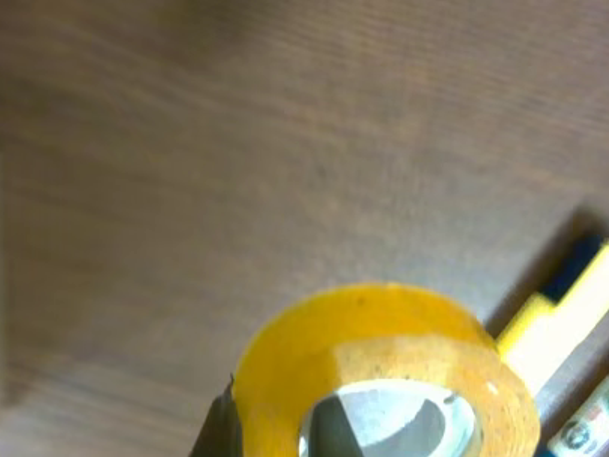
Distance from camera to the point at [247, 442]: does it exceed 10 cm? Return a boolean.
false
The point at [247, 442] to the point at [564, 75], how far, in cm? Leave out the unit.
18.8
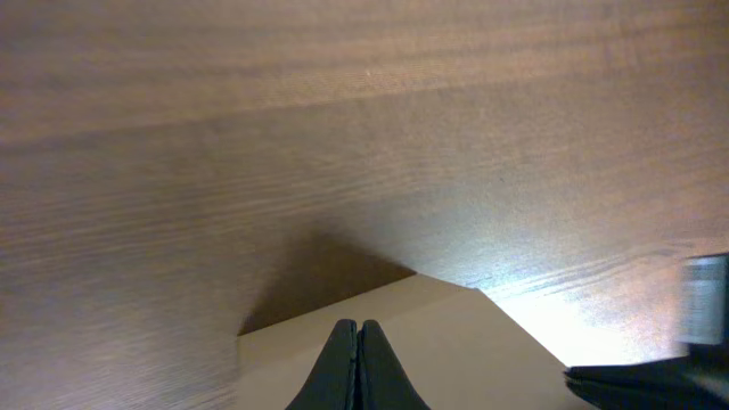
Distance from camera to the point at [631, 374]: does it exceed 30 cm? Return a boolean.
false
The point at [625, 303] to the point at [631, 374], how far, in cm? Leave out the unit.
39.6
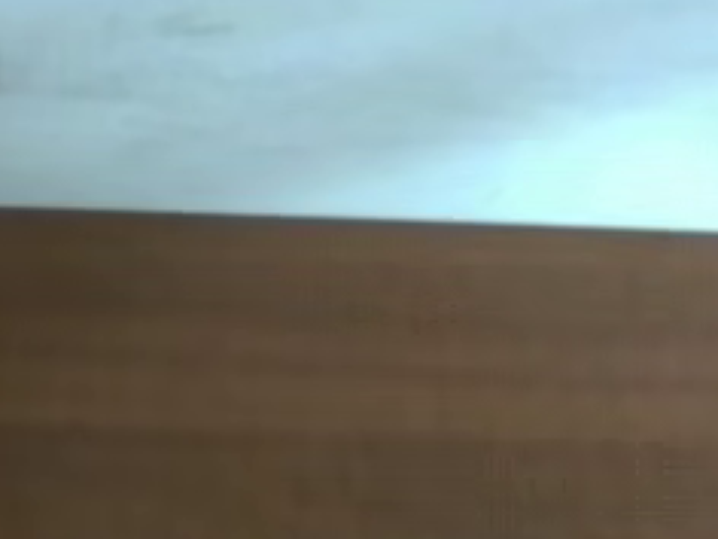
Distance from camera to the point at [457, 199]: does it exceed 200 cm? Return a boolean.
false
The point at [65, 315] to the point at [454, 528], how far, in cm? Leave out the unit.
27.0
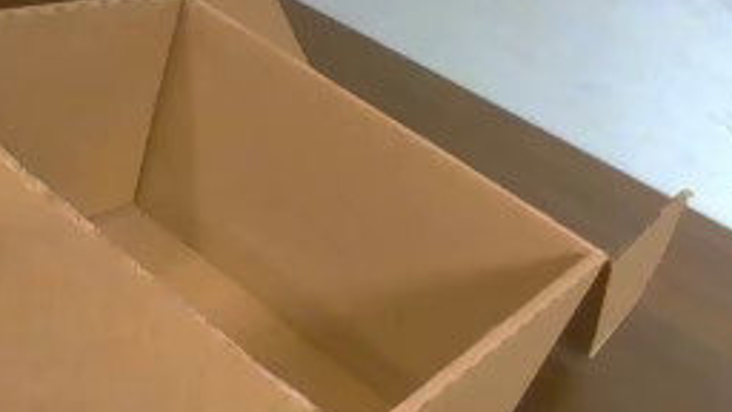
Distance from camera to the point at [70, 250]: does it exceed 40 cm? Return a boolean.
false
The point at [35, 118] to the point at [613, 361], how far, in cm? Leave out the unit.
27.3
